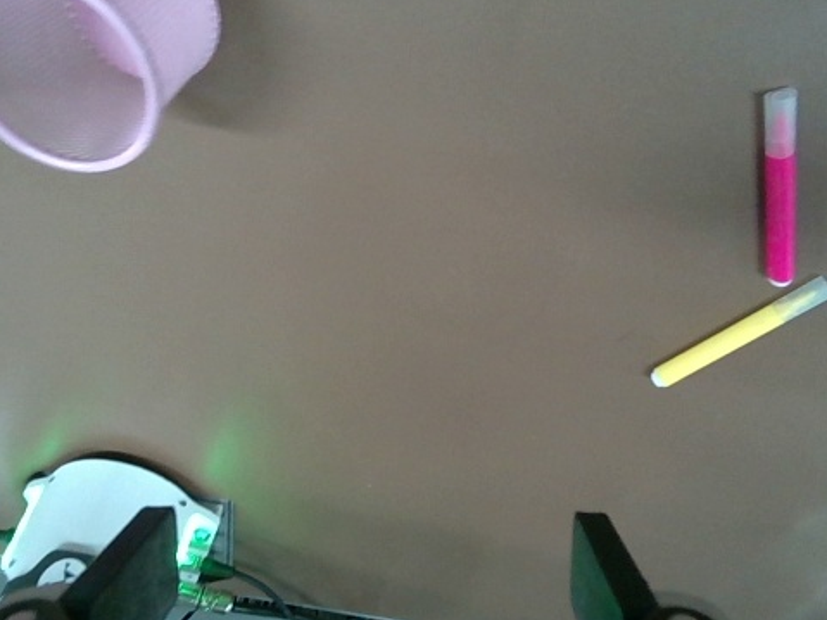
Looking at this photo directly, which side of the picture is the pink cup on, right or left? left
Hit the pink cup from its right side, as seen in the image: would it move toward the picture's middle? no
